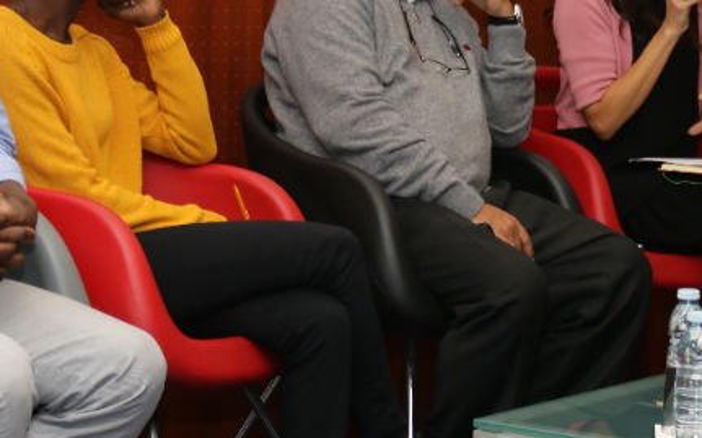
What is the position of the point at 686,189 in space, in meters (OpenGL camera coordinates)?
(0.77, 0.07, -4.02)

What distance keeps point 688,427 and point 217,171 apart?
4.16 feet

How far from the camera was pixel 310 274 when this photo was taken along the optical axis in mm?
3155

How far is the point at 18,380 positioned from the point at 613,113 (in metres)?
1.95

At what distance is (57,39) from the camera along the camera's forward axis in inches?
128

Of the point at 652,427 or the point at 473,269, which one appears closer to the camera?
the point at 652,427

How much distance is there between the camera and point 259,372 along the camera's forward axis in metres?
3.12

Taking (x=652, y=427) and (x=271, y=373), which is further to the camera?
(x=271, y=373)

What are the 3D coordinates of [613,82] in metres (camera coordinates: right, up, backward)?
(0.62, 0.32, -4.13)

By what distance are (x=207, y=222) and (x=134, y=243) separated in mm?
277

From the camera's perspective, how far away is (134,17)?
11.4 feet

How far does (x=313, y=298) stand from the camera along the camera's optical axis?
3129 mm

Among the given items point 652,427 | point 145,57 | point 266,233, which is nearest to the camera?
point 652,427

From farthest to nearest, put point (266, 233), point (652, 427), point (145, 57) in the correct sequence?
point (145, 57) > point (266, 233) > point (652, 427)

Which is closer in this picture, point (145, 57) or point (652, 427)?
point (652, 427)

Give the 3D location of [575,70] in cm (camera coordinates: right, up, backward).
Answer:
(54, 35, -416)

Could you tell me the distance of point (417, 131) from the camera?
12.1 feet

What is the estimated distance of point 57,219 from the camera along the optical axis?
3.04m

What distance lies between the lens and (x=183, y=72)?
11.5 ft

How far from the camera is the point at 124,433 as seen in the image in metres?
2.73

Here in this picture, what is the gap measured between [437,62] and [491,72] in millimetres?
192

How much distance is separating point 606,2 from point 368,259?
1094 millimetres

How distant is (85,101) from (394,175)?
2.25ft
